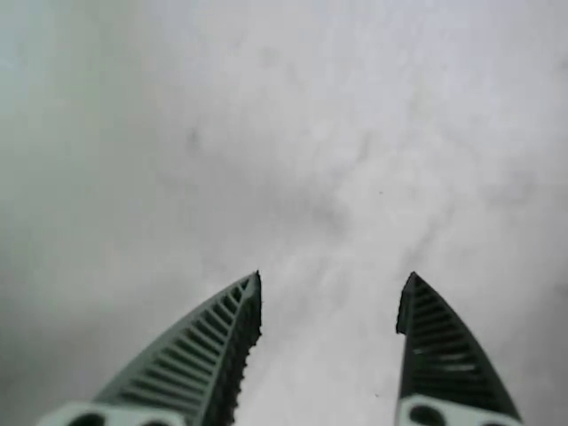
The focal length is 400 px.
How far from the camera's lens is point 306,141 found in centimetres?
15.5

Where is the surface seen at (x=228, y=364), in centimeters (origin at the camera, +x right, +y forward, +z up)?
(-1.3, 9.3, -3.5)

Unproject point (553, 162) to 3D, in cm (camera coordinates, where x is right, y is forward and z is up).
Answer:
(10.0, 15.0, 1.9)

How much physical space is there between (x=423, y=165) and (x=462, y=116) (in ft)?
0.076

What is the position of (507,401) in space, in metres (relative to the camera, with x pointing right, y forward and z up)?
(0.042, 0.075, -0.035)

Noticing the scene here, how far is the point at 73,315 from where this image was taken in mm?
160

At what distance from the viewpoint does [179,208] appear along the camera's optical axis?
15.8cm

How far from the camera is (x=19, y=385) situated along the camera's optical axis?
0.530 feet

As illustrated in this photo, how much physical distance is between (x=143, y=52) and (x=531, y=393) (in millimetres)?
198

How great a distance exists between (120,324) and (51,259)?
0.124 ft

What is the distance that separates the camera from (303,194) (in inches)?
6.10

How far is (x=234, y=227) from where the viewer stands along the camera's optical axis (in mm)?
156

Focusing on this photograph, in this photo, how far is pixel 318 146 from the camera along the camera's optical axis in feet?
0.507

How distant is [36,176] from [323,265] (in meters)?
0.119

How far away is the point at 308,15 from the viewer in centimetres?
15.4

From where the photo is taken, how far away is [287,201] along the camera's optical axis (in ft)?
0.509

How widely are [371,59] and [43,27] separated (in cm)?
13.1

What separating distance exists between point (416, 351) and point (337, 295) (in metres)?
0.067
